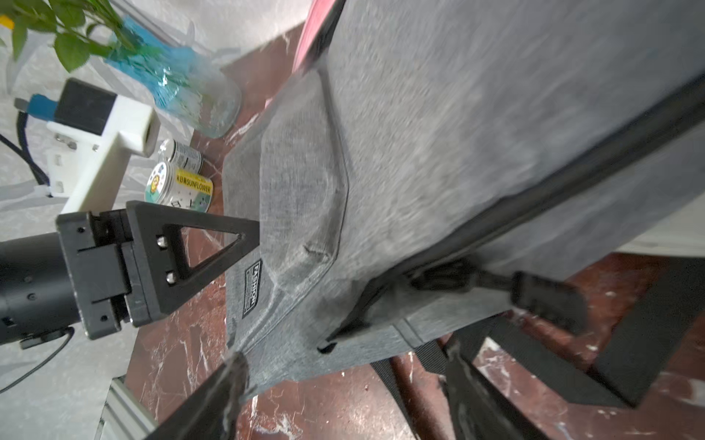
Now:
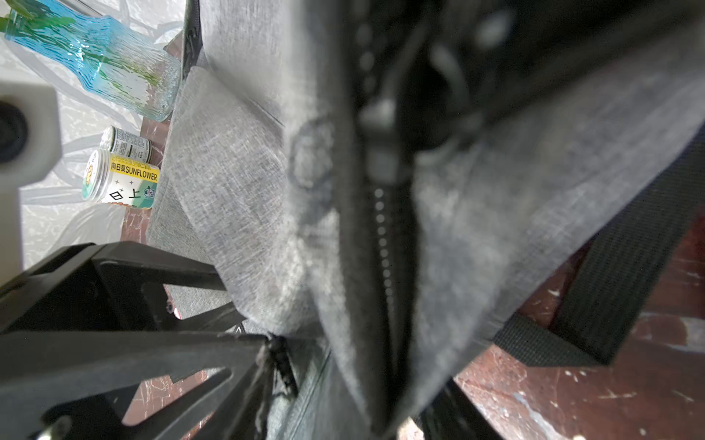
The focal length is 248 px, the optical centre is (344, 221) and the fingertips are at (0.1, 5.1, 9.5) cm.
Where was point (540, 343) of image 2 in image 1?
[580, 384]
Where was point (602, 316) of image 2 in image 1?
[630, 370]
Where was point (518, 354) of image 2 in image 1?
[559, 391]
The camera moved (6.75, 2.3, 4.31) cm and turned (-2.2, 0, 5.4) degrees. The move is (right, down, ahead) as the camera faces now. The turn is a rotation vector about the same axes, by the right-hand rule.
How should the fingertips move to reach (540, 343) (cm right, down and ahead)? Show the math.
Same point in image 1: (580, 384)
Lens distortion: small
Corrected for the turn = (580, 384) rotated by (2.2, 0, -5.4) degrees = (588, 349)
Shift in x = 588 - 540 = 48 px
Pixels from centre = 588 - 344 = 244 px
Depth = (focal length × move right - pixels from centre × move ahead) / shift = (248 × 6.75 - 244 × 4.31) / 48 = (1674 - 1051.64) / 48 = 622.36 / 48 = 13.0 cm
Right of the camera ≈ 10.4 cm
Down from the camera ≈ 5.9 cm
From the fingertips = (right, down, depth) - fingertips = (10.4, 5.9, 13.0) - (0.1, 5.1, 9.5) = (10.3, 0.8, 3.5) cm
If I closed now, would that point be between the fingertips? no
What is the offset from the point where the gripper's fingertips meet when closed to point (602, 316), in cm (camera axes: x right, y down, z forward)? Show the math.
Same point in image 1: (630, 370)
Lens distortion: small
Corrected for the turn = (630, 370) rotated by (2.2, 0, -5.4) degrees = (636, 331)
Shift in x = 636 - 602 = 34 px
Pixels from centre = 636 - 344 = 292 px
Depth = (focal length × move right - pixels from centre × move ahead) / shift = (248 × 6.75 - 292 × 4.31) / 34 = (1674 - 1258.52) / 34 = 415.48 / 34 = 12.2 cm
Right of the camera ≈ 12.8 cm
Down from the camera ≈ 4.3 cm
From the fingertips = (right, down, depth) - fingertips = (12.8, 4.3, 12.2) - (0.1, 5.1, 9.5) = (12.7, -0.8, 2.7) cm
If I closed now, would that point be between the fingertips? no
